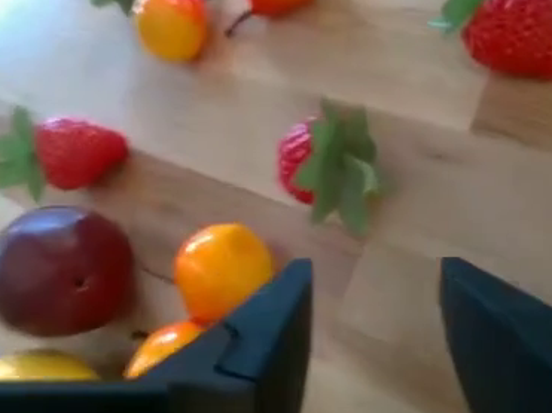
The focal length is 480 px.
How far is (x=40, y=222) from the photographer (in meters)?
0.173

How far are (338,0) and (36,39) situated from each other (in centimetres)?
17.5

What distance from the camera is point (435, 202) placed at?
0.503 ft

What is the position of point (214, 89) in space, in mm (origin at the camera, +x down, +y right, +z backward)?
(-50, -25, -209)

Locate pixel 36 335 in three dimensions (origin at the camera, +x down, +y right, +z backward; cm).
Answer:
(4.3, -7.9, -17.4)

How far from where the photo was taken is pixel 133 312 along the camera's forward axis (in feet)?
0.638

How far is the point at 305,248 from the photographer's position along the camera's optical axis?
0.557 ft

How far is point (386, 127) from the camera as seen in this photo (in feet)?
0.553

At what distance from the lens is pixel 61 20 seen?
0.271m

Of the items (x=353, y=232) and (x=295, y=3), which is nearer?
(x=353, y=232)

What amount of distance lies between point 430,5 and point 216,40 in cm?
9.4

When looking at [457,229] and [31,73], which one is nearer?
[457,229]

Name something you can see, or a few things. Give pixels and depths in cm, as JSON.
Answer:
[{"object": "larger strawberry", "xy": [515, 17], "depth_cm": 13.2}, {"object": "dark-red plum", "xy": [55, 269], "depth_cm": 16.6}]

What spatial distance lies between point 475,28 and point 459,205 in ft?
0.182

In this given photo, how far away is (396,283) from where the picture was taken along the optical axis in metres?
0.152

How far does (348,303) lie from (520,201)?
0.208 ft

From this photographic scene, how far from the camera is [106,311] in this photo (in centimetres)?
17.5

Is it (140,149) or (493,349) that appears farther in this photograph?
(140,149)
